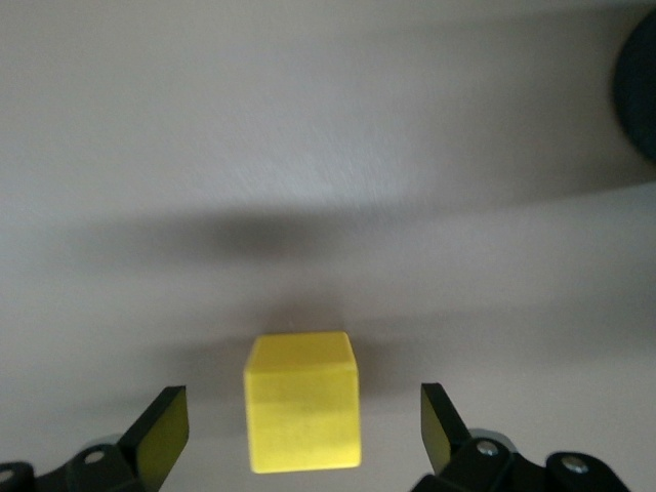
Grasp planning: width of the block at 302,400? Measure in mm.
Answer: 50
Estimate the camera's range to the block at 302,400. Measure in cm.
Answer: 17.3
